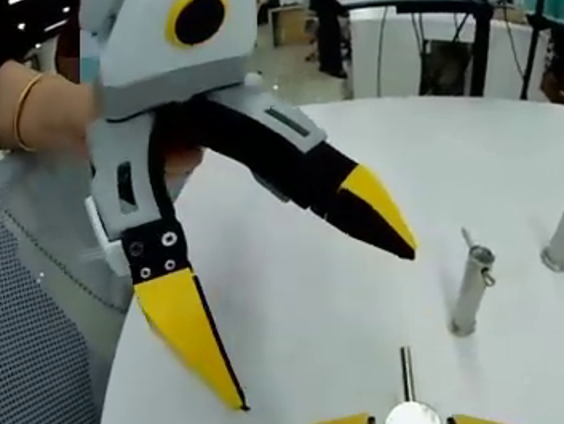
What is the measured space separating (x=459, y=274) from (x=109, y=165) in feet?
0.710

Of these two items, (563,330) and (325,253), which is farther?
(325,253)

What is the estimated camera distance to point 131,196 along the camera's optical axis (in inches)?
4.81

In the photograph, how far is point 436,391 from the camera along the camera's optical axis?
0.482 ft

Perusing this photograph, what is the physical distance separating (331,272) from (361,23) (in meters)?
1.828

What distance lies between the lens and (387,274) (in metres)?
0.220

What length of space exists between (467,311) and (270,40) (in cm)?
530.0

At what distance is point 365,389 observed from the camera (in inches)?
6.30

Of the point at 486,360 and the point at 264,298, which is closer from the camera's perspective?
the point at 486,360

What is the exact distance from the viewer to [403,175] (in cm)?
31.2

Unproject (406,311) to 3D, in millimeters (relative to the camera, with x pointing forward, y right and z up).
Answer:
(193, 76, -61)

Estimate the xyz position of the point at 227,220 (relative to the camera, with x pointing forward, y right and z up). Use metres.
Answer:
(0.314, -0.051, -0.006)

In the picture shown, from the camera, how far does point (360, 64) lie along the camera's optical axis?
1.809 metres

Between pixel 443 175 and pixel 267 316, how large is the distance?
21.4 centimetres

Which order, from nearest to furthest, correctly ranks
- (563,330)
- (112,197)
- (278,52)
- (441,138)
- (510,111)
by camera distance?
1. (112,197)
2. (563,330)
3. (441,138)
4. (510,111)
5. (278,52)

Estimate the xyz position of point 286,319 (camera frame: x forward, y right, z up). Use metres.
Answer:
(0.212, 0.001, -0.068)

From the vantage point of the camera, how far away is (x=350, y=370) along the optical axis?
0.563ft

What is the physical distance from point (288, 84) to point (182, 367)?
333.5 cm

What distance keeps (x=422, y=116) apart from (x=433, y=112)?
0.022 meters

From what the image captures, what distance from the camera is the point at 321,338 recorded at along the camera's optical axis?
0.634 ft

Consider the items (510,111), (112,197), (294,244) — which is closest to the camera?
(112,197)

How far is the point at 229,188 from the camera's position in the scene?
35.9 centimetres

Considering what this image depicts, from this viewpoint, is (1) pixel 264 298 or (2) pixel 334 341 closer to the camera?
(2) pixel 334 341
